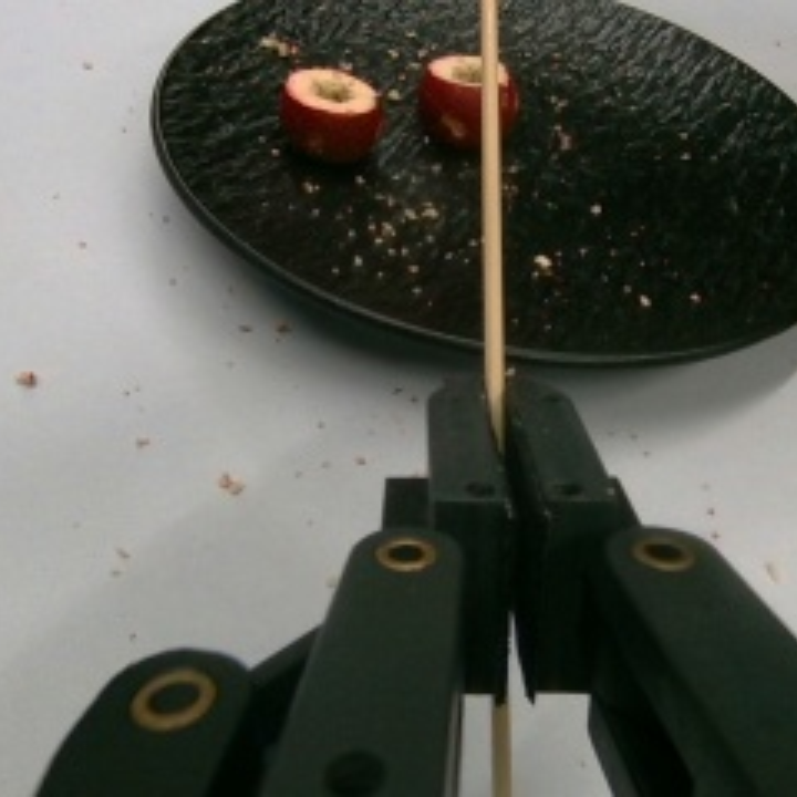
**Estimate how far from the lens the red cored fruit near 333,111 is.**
Depth: 19.5 cm.

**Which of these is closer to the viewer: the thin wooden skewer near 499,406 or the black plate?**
the thin wooden skewer

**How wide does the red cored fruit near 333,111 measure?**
About 2.9 cm, judging by the image.

